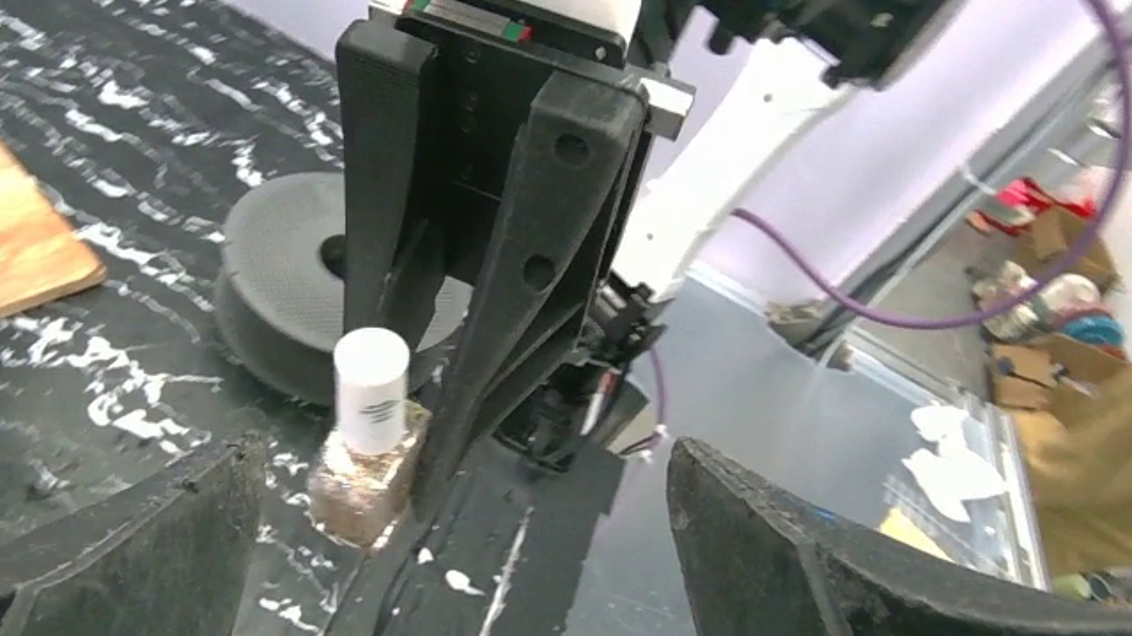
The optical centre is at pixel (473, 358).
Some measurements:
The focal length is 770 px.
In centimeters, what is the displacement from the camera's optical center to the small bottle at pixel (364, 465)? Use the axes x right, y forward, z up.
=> (-2.7, 18.8, -2.6)
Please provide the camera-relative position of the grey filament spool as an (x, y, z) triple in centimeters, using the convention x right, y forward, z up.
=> (-14.8, 60.4, 10.7)
